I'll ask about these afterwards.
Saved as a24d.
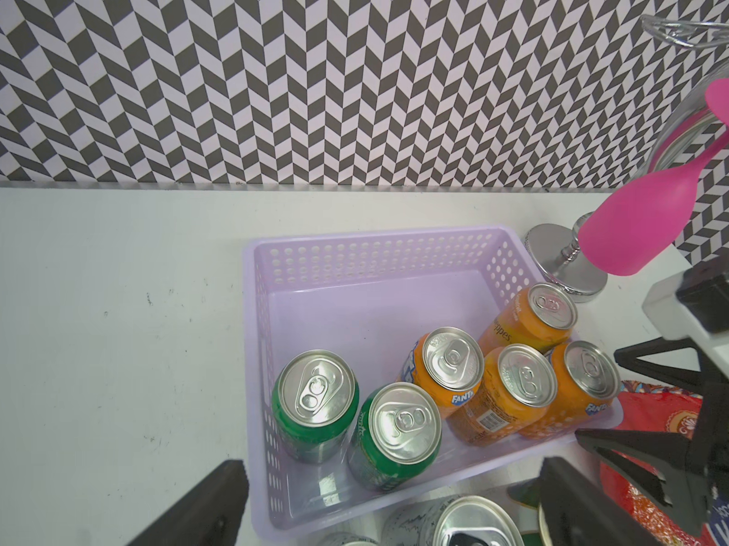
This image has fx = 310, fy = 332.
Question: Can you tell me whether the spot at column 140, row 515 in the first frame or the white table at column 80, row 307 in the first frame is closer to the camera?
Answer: the spot at column 140, row 515 in the first frame

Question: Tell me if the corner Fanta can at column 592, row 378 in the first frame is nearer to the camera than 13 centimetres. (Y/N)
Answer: N

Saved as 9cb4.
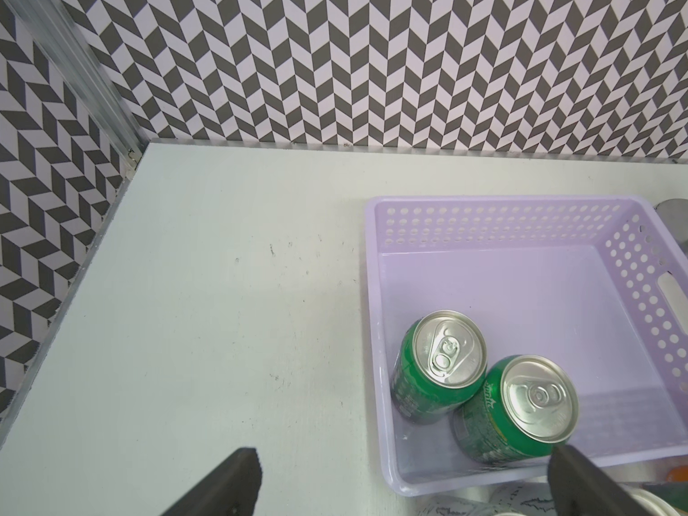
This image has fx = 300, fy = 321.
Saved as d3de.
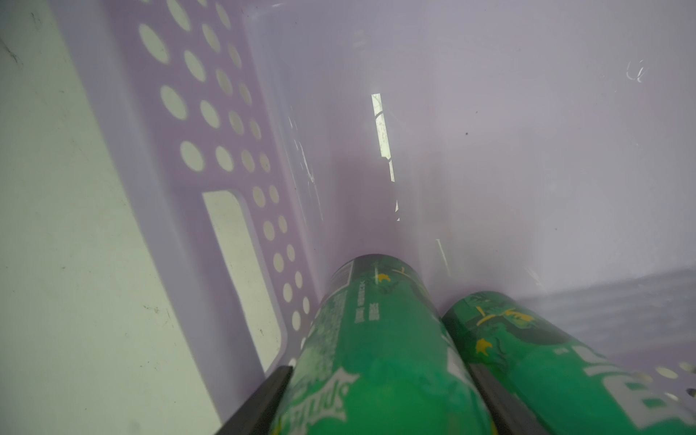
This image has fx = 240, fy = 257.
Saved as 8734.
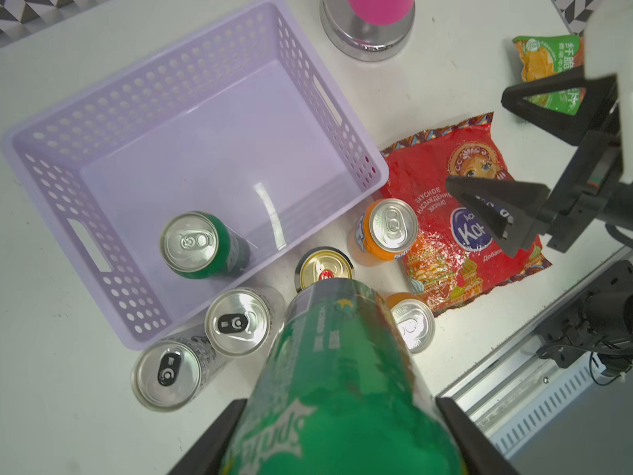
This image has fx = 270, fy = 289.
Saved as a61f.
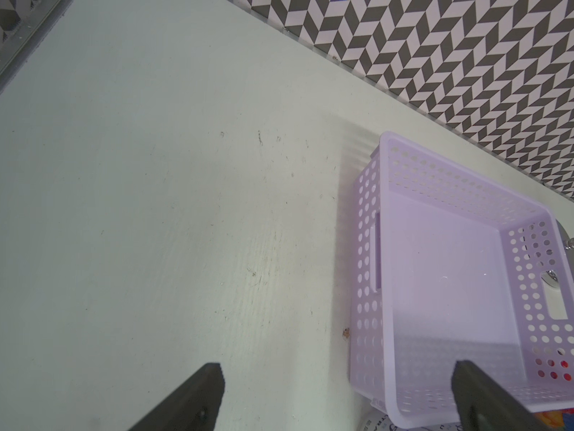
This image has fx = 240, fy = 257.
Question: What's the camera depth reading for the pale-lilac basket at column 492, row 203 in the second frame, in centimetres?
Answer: 33 centimetres

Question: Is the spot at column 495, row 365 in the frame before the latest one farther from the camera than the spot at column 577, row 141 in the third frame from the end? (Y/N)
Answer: Y

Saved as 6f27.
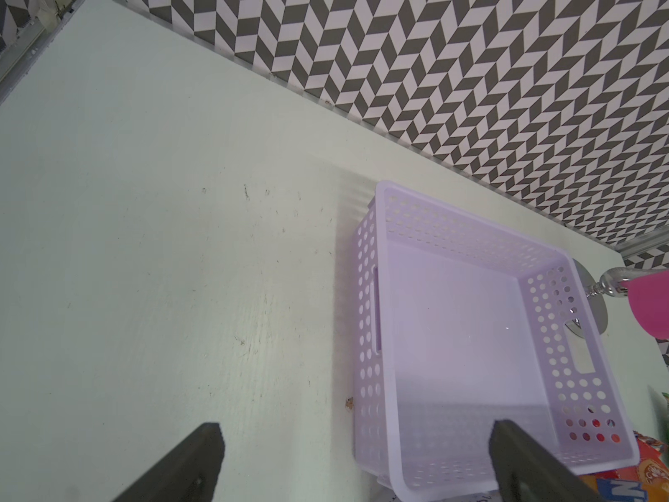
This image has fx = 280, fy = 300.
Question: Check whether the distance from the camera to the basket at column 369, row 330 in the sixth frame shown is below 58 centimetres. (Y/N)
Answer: Y

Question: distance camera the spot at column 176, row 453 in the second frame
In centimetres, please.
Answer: 28 centimetres

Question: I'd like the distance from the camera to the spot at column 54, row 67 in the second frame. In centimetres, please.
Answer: 42 centimetres

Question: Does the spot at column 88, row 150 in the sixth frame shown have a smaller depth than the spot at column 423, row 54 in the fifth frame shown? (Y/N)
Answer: Y

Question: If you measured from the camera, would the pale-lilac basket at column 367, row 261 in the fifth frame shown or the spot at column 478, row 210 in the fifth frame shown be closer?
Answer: the pale-lilac basket at column 367, row 261 in the fifth frame shown

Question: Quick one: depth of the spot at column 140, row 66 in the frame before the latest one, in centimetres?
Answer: 30 centimetres

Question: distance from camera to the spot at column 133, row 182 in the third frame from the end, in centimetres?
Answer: 38 centimetres

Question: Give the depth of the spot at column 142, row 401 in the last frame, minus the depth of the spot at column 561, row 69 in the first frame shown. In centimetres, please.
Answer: -28 centimetres

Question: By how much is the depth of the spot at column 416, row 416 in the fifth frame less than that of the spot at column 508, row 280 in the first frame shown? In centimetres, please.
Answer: 24 centimetres

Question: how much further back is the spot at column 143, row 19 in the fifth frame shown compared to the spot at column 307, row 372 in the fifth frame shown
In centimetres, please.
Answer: 9 centimetres

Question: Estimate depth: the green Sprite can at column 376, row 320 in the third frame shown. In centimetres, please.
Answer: 8 centimetres

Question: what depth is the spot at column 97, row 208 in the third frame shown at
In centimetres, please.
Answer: 15 centimetres

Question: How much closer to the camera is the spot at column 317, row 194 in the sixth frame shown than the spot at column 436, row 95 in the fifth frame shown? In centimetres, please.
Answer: 6 centimetres

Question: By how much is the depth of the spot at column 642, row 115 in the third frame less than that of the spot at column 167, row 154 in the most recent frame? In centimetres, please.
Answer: 16 centimetres

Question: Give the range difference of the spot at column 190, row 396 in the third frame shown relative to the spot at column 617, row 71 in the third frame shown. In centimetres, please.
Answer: 5 centimetres

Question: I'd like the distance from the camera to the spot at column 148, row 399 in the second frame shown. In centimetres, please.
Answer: 31 centimetres

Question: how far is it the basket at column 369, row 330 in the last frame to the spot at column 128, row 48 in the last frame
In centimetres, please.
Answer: 40 centimetres

